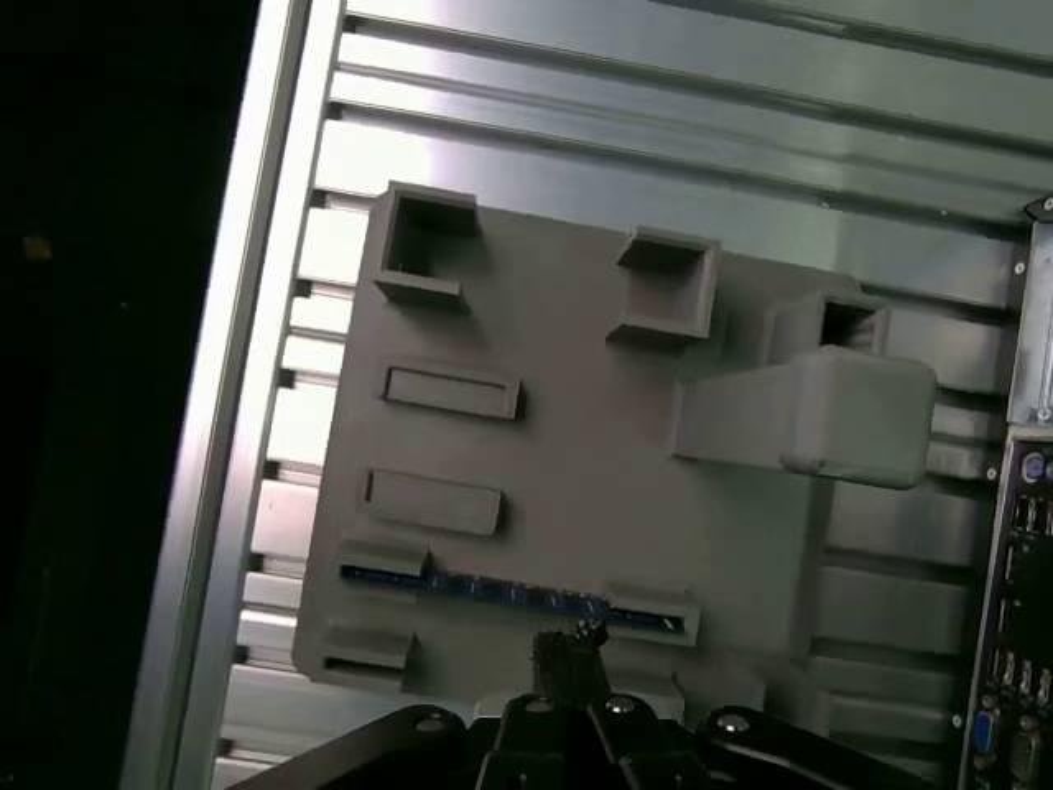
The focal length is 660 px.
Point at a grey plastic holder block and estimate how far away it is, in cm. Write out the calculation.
Location: (834, 412)
Endpoints: (795, 472), (813, 351)
Span in pixels = √((813 − 795)² + (472 − 351)²) = 122 px
Actual span ≈ 2.7 cm
Distance from the camera = focal length × actual span / span in pixels = 660 × 2.7 / 122 = 14.6 cm
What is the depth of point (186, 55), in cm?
104.4
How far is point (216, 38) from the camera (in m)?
1.05
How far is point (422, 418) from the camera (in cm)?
27.4
